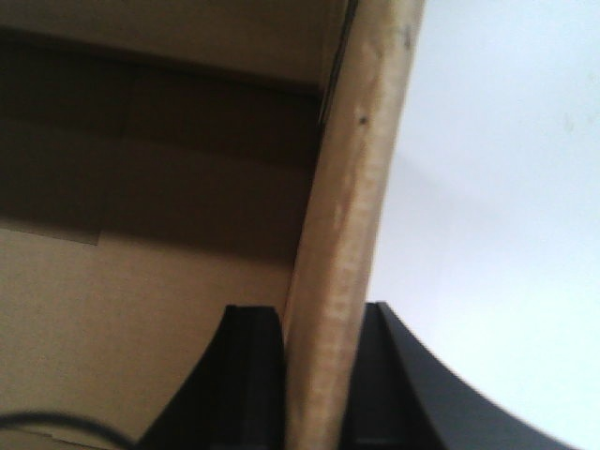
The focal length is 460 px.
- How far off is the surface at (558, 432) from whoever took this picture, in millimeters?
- That's 319 mm.
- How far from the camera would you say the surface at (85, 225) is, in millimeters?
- That's 321 mm.
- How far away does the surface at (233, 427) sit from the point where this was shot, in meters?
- Maybe 0.069 m.
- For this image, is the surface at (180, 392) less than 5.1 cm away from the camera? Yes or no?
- No
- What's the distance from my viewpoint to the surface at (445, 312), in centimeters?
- The surface at (445, 312) sits about 33.9 cm away.
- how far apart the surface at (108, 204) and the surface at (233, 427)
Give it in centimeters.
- It's about 28.5 cm.
